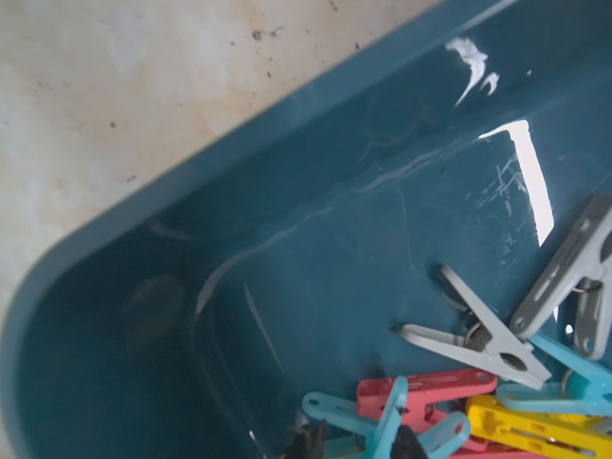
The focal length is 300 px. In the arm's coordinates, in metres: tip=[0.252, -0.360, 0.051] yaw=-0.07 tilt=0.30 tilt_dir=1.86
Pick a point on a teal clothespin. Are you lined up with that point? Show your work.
Teal clothespin: at (386, 425)
Spot straight below the gripper: (354, 369)
Gap right in the image: about 0.012 m
Gap up in the image: about -0.004 m
Image right, in the arm's axes = (cos(yaw), sin(yaw)) = (cos(-0.07), sin(-0.07)) = (0.998, -0.070)
Image up, in the arm's axes = (-sin(yaw), cos(yaw)) = (0.070, 0.998)
Move = gap right * image right + gap up * image up = 0.012 * (0.998, -0.070) + (-0.004) * (0.070, 0.998) = (0.012, -0.005) m
Target = tip + move = (0.252, -0.360) + (0.012, -0.005) = (0.264, -0.365) m
Length of the move = sqrt(0.012^2 + (-0.005)^2) = 0.013 m
Lined up (within 0.02 m)? 0.013 < 0.02, so yes
